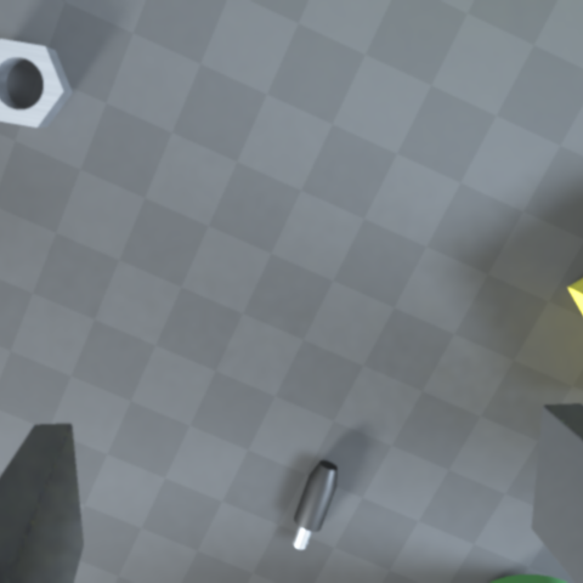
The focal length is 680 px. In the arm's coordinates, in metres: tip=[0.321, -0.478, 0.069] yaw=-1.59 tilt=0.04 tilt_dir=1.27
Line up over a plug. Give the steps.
Plug: pixel (315, 502)
Going straight down, the gripper lands at: (264, 283)
Offset right in the picture ≈ 0.018 m
Offset up in the picture ≈ -0.083 m
Picture right, in the arm's axes = (cos(yaw), sin(yaw)) = (cos(-1.59), sin(-1.59)) = (-0.019, -1.000)
Picture up, in the arm's axes = (-sin(yaw), cos(yaw)) = (1.000, -0.019)
Move = offset right × picture right + offset up × picture up = 0.018 × (-0.019, -1.000) + (-0.083) × (1.000, -0.019) = (-0.083, -0.016) m
Target = tip + move = (0.321, -0.478) + (-0.083, -0.016) = (0.238, -0.494) m
Distance to move = √((-0.083)² + (-0.016)²) = 0.085 m
Lined up before the move (within 0.02 m)? 0.085 ≥ 0.02, so no
